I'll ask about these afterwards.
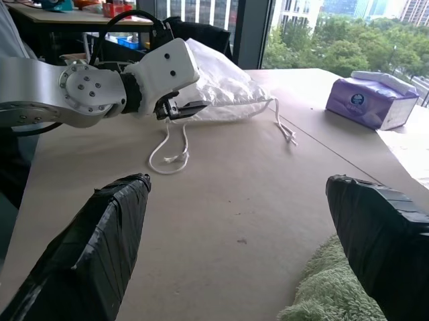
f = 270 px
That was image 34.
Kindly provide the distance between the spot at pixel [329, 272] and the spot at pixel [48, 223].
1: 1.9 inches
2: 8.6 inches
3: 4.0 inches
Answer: 2
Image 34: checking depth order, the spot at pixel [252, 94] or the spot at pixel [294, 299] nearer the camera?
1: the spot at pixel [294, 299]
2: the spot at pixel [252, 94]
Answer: 1
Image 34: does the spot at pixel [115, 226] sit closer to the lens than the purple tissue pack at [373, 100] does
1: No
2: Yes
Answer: 2
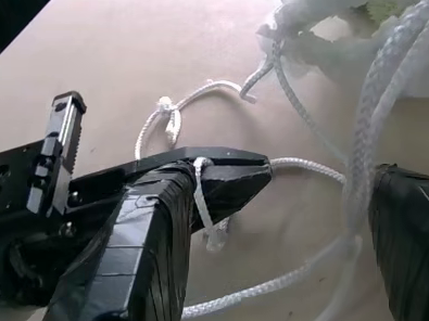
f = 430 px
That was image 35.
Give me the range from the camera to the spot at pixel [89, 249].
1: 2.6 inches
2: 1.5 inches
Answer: 1
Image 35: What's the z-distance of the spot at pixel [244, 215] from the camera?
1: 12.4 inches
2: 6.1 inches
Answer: 2
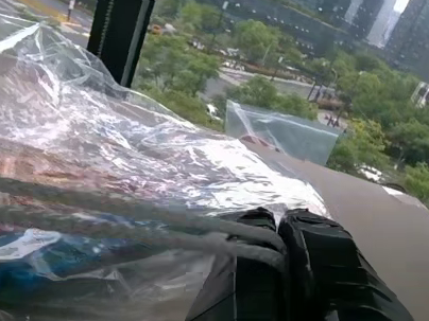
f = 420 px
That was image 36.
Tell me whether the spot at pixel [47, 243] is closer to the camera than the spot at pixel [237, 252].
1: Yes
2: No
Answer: 2
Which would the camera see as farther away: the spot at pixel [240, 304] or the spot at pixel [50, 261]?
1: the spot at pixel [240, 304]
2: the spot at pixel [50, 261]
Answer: 2
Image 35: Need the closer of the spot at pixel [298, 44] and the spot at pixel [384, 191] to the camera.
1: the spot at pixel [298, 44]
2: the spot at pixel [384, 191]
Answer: 2
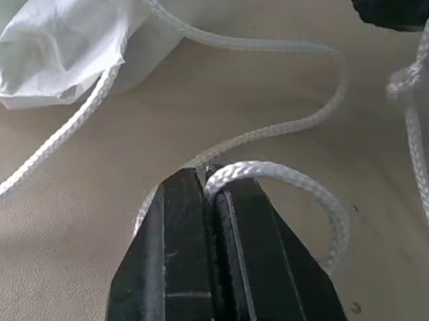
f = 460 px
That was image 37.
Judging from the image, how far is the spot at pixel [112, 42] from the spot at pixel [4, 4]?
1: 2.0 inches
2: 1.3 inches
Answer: 2
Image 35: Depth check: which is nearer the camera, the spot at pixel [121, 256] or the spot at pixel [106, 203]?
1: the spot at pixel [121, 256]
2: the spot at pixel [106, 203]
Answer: 1
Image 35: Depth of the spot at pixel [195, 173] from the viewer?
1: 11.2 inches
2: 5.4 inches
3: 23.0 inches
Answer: 2
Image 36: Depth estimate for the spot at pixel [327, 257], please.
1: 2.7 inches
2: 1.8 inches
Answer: 1
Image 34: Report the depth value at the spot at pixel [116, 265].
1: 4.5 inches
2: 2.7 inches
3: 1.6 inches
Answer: 2
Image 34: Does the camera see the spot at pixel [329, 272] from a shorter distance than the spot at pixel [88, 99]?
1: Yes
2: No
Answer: 1
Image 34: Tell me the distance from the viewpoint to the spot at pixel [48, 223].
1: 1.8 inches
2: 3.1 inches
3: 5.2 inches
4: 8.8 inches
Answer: 4
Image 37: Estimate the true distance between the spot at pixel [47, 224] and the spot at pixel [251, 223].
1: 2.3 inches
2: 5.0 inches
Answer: 1
